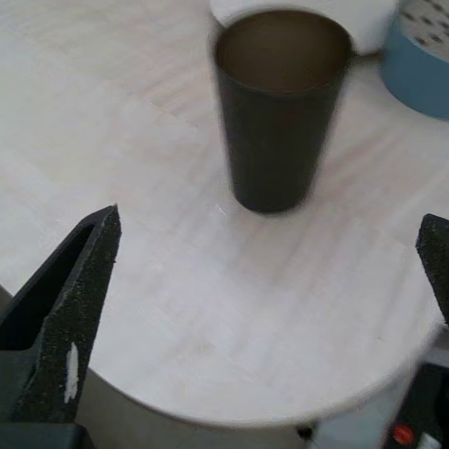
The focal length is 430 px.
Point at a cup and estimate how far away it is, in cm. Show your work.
Pixel: (281, 53)
Endpoints: (219, 91), (328, 126)
Size in the image = √((328 − 219)² + (126 − 91)²) = 114 px
Real size ≈ 6.6 cm
Depth = focal length × real size ÷ size in the image = 430 × 6.6 ÷ 114 = 24.9 cm
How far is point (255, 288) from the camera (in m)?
0.290
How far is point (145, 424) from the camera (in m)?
0.921
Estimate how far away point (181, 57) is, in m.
0.439
